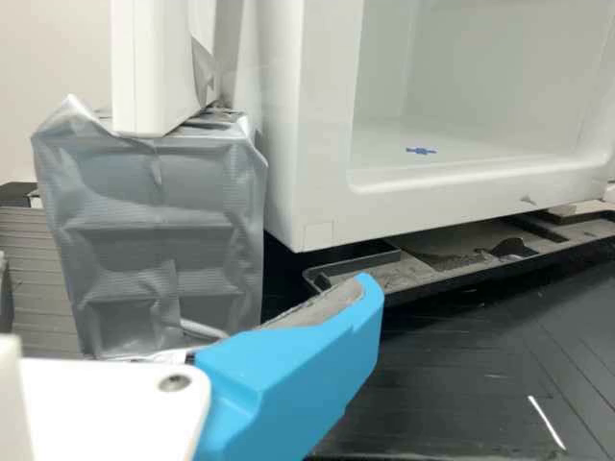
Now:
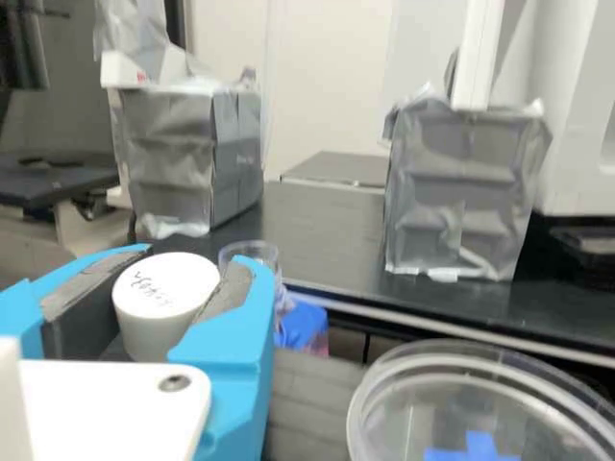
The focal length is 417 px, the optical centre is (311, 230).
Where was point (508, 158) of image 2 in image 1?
[216, 198]
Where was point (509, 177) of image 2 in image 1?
[224, 222]
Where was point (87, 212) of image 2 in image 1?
out of view
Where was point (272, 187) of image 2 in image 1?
out of view
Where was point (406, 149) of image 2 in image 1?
[62, 195]
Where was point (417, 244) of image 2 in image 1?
[120, 324]
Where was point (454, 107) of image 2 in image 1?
[114, 130]
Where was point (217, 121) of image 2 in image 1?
out of view
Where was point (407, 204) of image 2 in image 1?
[89, 272]
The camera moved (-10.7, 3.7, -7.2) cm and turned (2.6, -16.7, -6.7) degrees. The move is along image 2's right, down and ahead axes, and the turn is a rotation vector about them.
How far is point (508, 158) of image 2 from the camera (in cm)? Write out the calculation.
Match in image 1: (216, 198)
Lens distortion: small
Without the rotation = (216, 198) rotated by (-2.6, 16.7, 6.7) degrees = (342, 214)
Parallax in x = 342 − 508 = -166 px
Pixels from centre = 342 − 311 = 31 px
Depth = (focal length × move right − pixels from centre × move ahead) / parallax = (417 × (-10.7) − 31 × (-7.2)) / (-166) = (-4461.9 − (-223.2)) / (-166) = -4238.7 / (-166) = 25.5 cm
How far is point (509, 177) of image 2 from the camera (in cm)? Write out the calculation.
Match in image 1: (224, 222)
Lens distortion: small
Without the rotation = (224, 222) rotated by (-2.6, 16.7, 6.7) degrees = (347, 238)
Parallax in x = 347 − 509 = -162 px
Pixels from centre = 347 − 311 = 36 px
Depth = (focal length × move right − pixels from centre × move ahead) / parallax = (417 × (-10.7) − 36 × (-7.2)) / (-162) = (-4461.9 − (-259.2)) / (-162) = -4202.7 / (-162) = 25.9 cm
